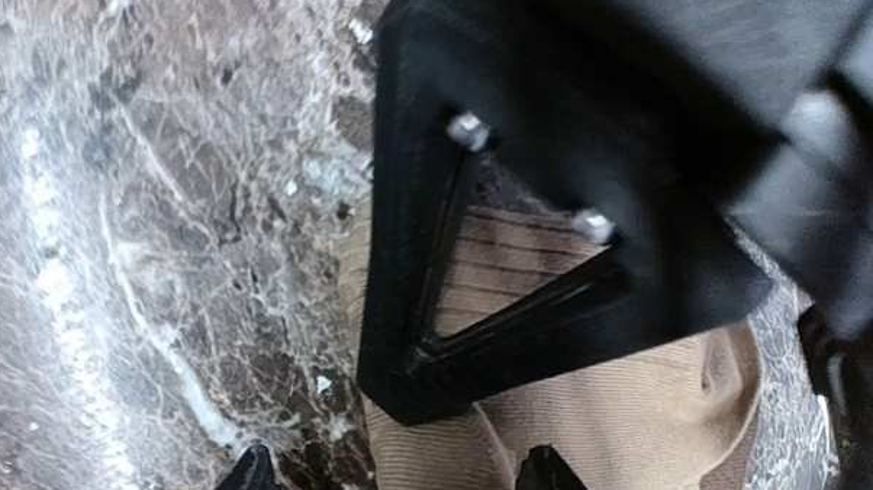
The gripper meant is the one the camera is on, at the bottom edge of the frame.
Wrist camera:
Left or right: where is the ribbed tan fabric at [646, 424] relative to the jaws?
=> right
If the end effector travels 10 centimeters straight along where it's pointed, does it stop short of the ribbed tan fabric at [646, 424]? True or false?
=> false
